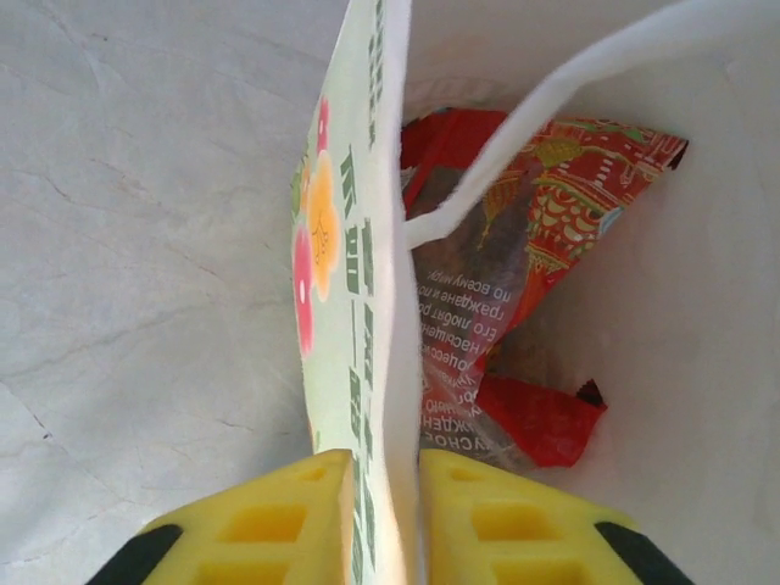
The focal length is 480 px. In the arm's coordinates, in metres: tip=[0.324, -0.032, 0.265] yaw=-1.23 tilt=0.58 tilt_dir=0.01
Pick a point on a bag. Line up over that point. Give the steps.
Bag: pixel (675, 316)
Spot straight below the gripper: (387, 475)
Offset right in the picture: about 0.132 m
Offset up in the picture: about 0.035 m
Picture right, in the arm's axes = (cos(yaw), sin(yaw)) = (cos(-1.23), sin(-1.23)) = (0.334, -0.942)
Picture up, in the arm's axes = (-sin(yaw), cos(yaw)) = (0.942, 0.334)
Move = offset right * picture right + offset up * picture up = 0.132 * (0.334, -0.942) + 0.035 * (0.942, 0.334) = (0.077, -0.113) m
Target = tip + move = (0.324, -0.032) + (0.077, -0.113) = (0.401, -0.145) m
Length of the move = sqrt(0.077^2 + (-0.113)^2) = 0.137 m
Already lined up (within 0.02 m)? 0.137 >= 0.02, so no
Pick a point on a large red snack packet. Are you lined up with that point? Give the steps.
Large red snack packet: pixel (567, 185)
Spot straight below the gripper: (387, 475)
Offset right in the picture: about 0.085 m
Offset up in the picture: about 0.084 m
Picture right, in the arm's axes = (cos(yaw), sin(yaw)) = (cos(-1.23), sin(-1.23)) = (0.334, -0.942)
Picture up, in the arm's axes = (-sin(yaw), cos(yaw)) = (0.942, 0.334)
Move = offset right * picture right + offset up * picture up = 0.085 * (0.334, -0.942) + 0.084 * (0.942, 0.334) = (0.108, -0.052) m
Target = tip + move = (0.324, -0.032) + (0.108, -0.052) = (0.432, -0.084) m
Length of the move = sqrt(0.108^2 + (-0.052)^2) = 0.120 m
Lined up (within 0.02 m)? 0.120 >= 0.02, so no
